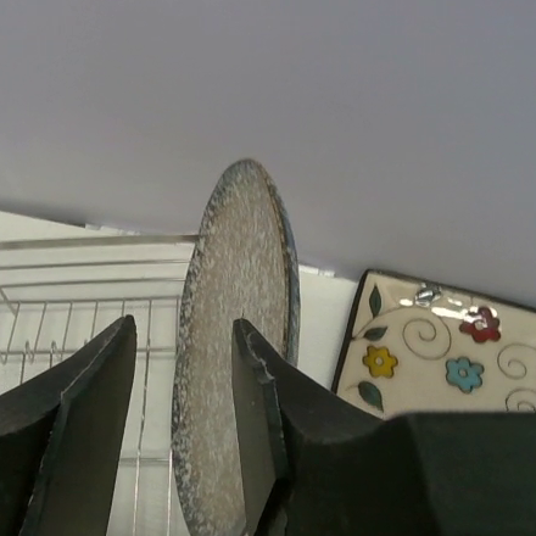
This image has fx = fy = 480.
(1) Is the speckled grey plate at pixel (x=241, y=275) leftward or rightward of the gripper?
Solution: right
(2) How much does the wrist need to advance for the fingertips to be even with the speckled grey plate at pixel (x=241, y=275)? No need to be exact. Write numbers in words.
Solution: one hundred thirty-eight millimetres
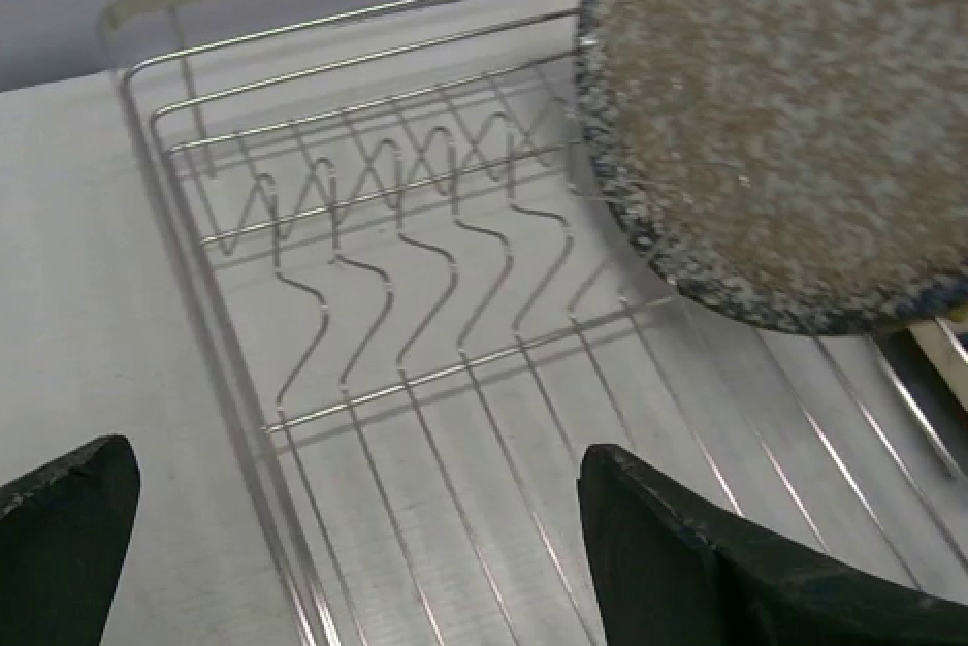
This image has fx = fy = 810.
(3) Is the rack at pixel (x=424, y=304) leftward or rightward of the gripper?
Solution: right
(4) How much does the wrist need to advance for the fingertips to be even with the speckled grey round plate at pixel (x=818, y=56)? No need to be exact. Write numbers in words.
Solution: two hundred forty-four millimetres
